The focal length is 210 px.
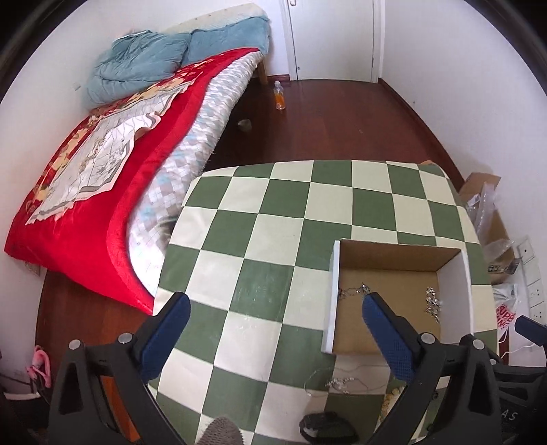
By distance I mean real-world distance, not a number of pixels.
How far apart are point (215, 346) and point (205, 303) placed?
0.061 metres

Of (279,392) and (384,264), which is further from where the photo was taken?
(384,264)

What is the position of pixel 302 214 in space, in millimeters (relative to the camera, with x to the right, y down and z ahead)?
(41, -27, 318)

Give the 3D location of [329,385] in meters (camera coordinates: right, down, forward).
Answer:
(0.063, 0.178, 0.191)

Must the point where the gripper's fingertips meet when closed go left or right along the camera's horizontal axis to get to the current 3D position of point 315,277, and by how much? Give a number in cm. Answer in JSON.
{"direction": "right", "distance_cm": 5.3}

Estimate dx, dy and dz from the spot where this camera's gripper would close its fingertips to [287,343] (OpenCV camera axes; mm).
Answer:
(15, 98, 95)

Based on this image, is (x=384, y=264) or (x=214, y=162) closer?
(x=384, y=264)

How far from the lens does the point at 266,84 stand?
5.545 feet

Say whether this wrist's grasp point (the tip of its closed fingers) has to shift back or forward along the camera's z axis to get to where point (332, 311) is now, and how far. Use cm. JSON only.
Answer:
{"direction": "forward", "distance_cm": 4.6}

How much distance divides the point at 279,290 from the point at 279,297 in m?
0.011

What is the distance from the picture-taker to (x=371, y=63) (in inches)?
54.29

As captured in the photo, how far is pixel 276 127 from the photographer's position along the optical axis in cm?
120.5

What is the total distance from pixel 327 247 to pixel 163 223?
295 millimetres

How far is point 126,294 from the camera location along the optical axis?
378 mm

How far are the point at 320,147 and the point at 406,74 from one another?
108.5 centimetres

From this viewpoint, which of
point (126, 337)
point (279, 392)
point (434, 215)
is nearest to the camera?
point (126, 337)

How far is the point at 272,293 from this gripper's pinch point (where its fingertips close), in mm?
138

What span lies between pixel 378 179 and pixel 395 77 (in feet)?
5.749

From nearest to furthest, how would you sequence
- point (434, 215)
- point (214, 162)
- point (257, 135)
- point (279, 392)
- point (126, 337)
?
1. point (126, 337)
2. point (279, 392)
3. point (434, 215)
4. point (214, 162)
5. point (257, 135)

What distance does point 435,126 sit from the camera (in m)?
0.903

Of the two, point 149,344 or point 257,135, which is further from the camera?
point 257,135

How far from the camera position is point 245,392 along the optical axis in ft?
0.645

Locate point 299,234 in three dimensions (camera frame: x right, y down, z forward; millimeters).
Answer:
(36, 4, 301)

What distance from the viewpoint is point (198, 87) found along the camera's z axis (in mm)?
621

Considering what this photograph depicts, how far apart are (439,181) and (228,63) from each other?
113.3 centimetres

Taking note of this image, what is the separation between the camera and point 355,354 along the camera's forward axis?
0.206 metres

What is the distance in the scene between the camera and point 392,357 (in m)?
0.068
